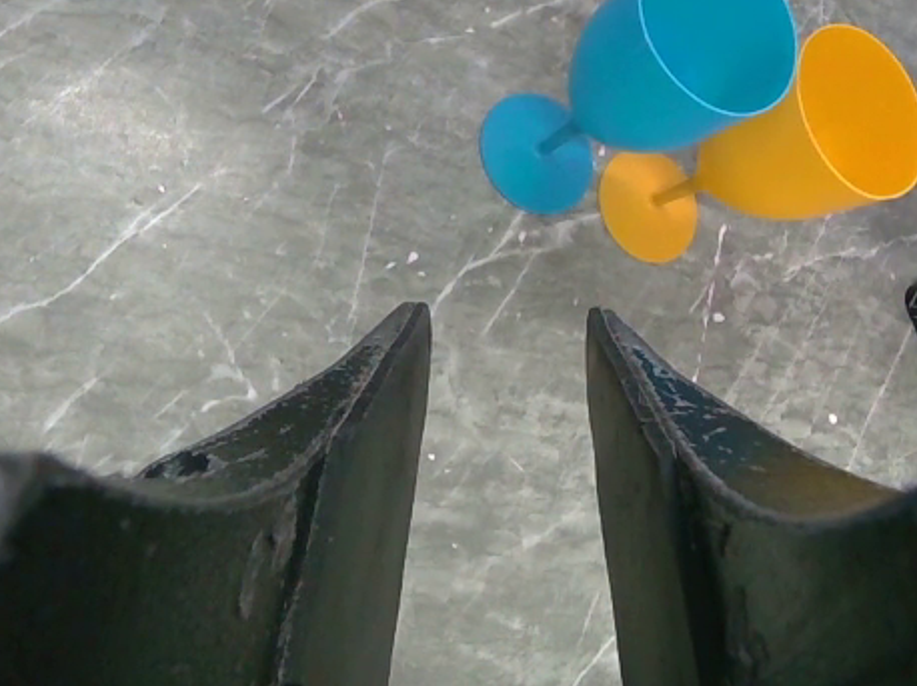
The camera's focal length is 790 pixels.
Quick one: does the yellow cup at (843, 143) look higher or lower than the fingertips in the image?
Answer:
The yellow cup at (843, 143) is higher in the image.
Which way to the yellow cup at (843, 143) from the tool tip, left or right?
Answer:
That's right.
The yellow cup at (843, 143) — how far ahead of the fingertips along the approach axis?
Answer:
Estimated 21.0 cm.
